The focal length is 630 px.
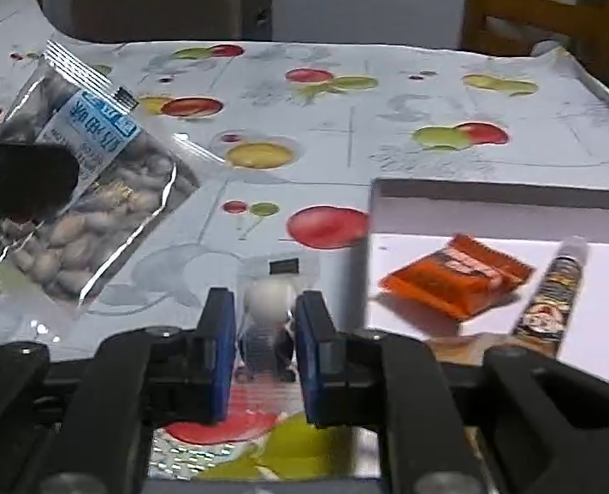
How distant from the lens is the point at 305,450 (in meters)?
0.26

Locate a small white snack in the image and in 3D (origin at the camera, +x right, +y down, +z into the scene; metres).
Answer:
[269, 315], at (-0.007, 0.014, 0.132)

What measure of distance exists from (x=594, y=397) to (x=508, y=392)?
13 millimetres

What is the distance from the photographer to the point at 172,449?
256 millimetres

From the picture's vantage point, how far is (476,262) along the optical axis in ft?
1.11

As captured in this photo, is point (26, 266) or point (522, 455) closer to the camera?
point (522, 455)

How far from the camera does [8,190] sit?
16.7 centimetres

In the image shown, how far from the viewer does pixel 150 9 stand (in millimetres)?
1247

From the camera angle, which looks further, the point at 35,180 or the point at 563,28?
the point at 563,28

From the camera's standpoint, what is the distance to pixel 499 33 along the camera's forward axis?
1472 mm

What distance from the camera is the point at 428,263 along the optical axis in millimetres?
337

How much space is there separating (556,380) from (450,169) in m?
0.42

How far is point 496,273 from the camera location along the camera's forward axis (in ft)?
1.09

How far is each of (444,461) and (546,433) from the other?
0.01m

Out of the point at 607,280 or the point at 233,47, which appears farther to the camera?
the point at 233,47

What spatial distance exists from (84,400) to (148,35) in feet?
4.34

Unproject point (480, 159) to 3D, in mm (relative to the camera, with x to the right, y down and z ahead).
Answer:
(146, -70, 510)

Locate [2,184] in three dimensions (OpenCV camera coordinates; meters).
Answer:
(-0.085, -0.016, 0.165)
